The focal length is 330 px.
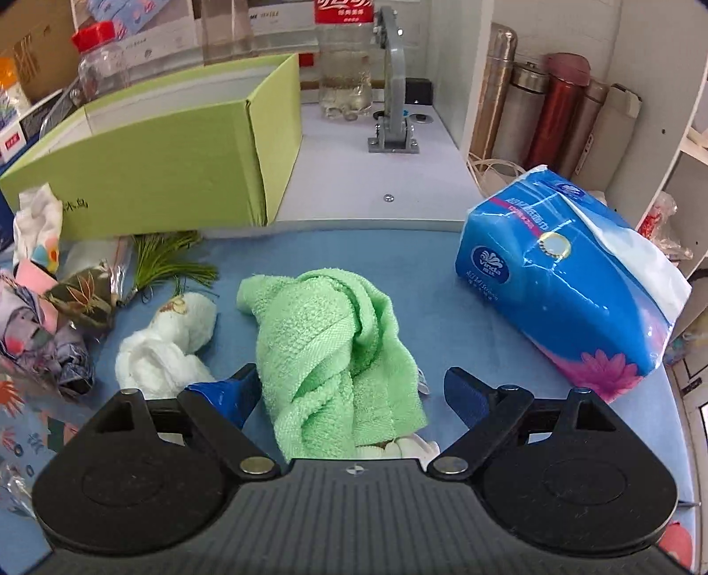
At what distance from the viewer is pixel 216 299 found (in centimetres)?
19.6

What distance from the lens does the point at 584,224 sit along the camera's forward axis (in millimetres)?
148

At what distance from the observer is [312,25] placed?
0.333 metres

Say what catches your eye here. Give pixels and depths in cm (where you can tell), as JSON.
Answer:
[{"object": "green towel", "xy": [336, 354]}, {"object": "blue tissue pack", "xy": [570, 283], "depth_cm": 13.4}]

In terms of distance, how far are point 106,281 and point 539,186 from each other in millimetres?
276

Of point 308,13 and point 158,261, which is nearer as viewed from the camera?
point 158,261

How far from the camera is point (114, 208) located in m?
0.190

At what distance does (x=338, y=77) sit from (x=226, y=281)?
0.794 feet

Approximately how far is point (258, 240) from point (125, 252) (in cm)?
11.1

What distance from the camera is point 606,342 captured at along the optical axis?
0.122 m

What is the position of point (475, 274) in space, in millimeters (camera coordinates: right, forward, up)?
(70, 183, 8)

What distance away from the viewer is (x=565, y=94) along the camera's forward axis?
35.2 cm

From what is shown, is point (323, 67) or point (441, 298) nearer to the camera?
point (441, 298)

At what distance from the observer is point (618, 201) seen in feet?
1.263

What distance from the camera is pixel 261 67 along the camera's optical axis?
0.820 feet

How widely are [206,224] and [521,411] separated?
0.210 metres

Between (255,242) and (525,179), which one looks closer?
(525,179)

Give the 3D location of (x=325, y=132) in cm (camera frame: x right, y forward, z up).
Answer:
(-3.0, 31.1, 15.9)
